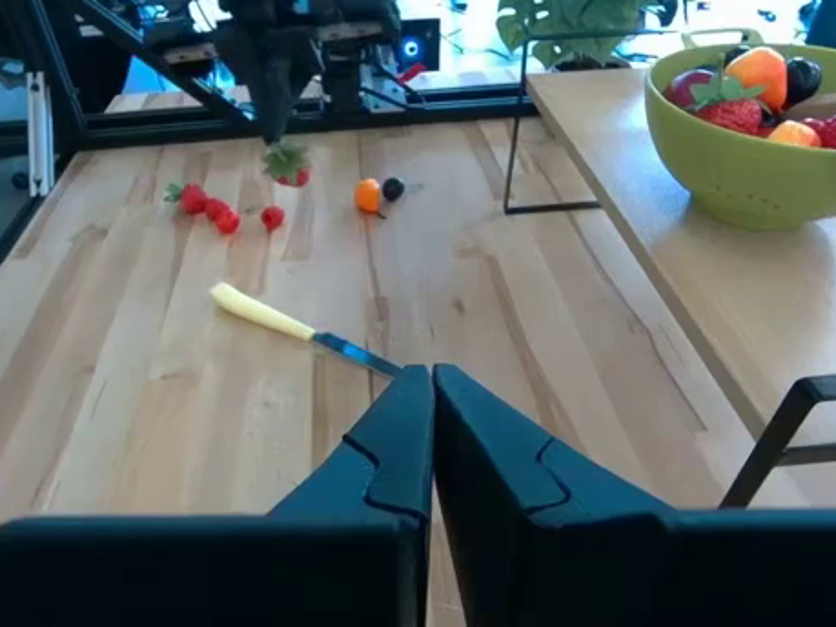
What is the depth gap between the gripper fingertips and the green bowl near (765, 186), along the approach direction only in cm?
19.9

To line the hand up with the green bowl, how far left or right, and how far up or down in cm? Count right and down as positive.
+18.0, -0.4

